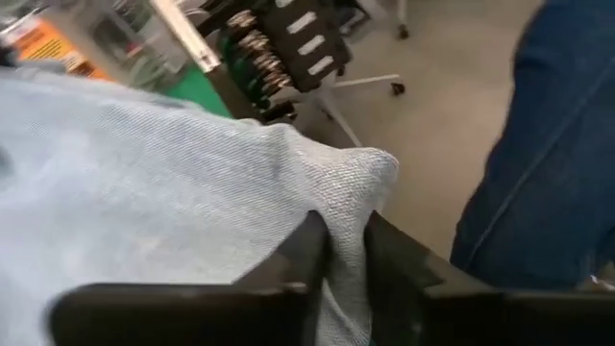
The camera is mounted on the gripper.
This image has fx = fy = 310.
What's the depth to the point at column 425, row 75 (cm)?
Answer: Close to 143.7 cm.
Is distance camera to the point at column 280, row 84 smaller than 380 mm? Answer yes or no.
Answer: No.
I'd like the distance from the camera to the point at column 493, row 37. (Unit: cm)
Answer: The camera is 140.3 cm from the point at column 493, row 37.
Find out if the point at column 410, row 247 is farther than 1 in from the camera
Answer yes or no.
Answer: Yes.
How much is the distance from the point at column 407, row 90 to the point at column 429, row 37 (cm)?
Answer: Estimated: 38.6 cm.
